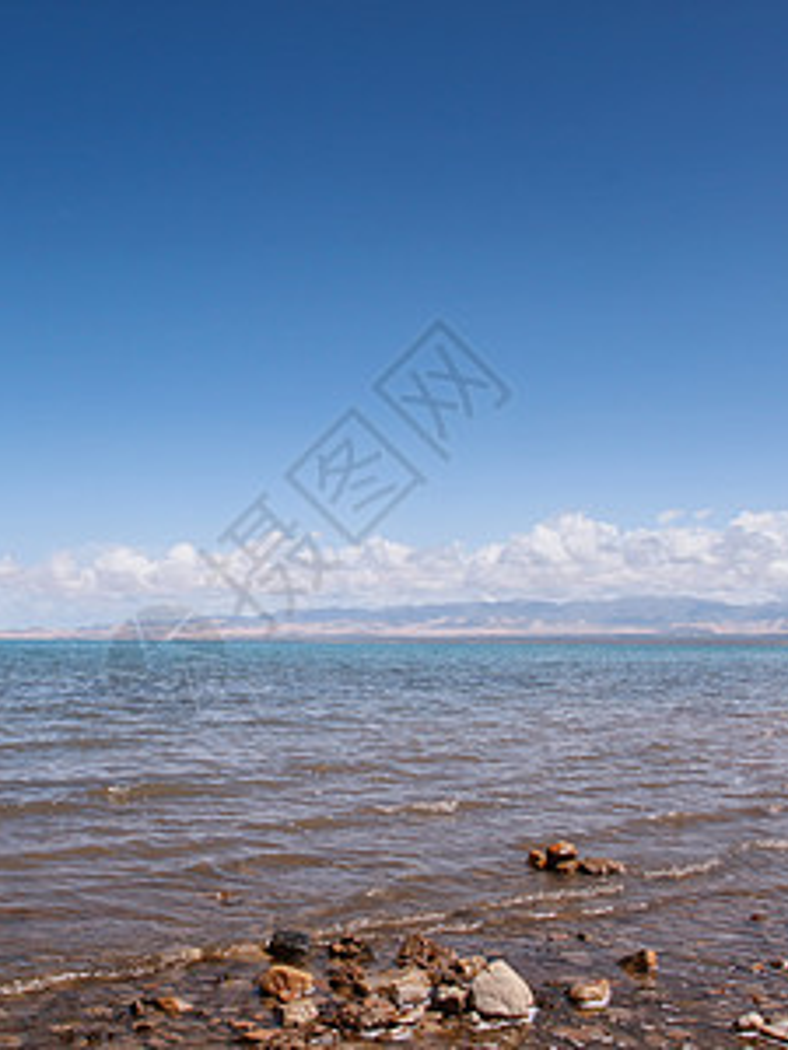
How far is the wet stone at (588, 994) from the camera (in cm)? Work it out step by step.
Edges: (564, 996), (612, 991)
True size ≈ 37.2 cm
Size in pixels = sqrt((612 - 564)^2 + (996 - 991)^2) = 48 px
Focal length ≈ 910 px
Distance = focal length * true size / size in pixels = 910 * 37.2 / 48 = 705.2 cm
